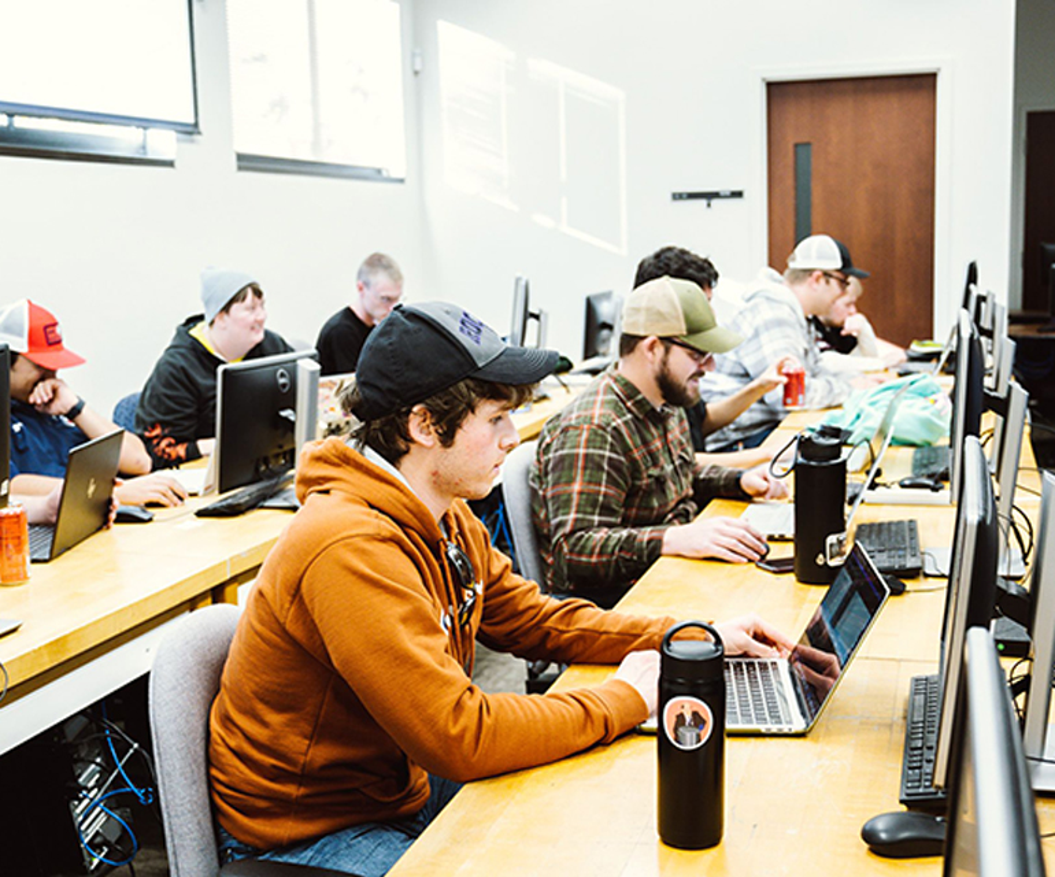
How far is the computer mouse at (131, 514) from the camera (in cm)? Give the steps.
Endpoints: (115, 514), (153, 514)
True size ~ 9.5 cm
Size in pixels = 153 - 115 = 38 px
Focal length ~ 1170 px
Distance = focal length * true size / size in pixels = 1170 * 9.5 / 38 = 292.5 cm
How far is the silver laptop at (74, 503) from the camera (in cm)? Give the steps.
Endpoints: (121, 430), (46, 562)
True size ~ 34.7 cm
Size in pixels = sqrt((121 - 46)**2 + (562 - 430)**2) = 152 px
Distance = focal length * true size / size in pixels = 1170 * 34.7 / 152 = 267.1 cm
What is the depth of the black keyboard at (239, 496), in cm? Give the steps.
Endpoints: (197, 516), (292, 475)
True size ~ 27.2 cm
Size in pixels = sqrt((292 - 197)**2 + (516 - 475)**2) = 103 px
Distance = focal length * true size / size in pixels = 1170 * 27.2 / 103 = 309.0 cm
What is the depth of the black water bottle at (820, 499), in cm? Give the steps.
Endpoints: (819, 435), (819, 584)
True size ~ 26.9 cm
Size in pixels = 584 - 435 = 149 px
Distance = focal length * true size / size in pixels = 1170 * 26.9 / 149 = 211.2 cm
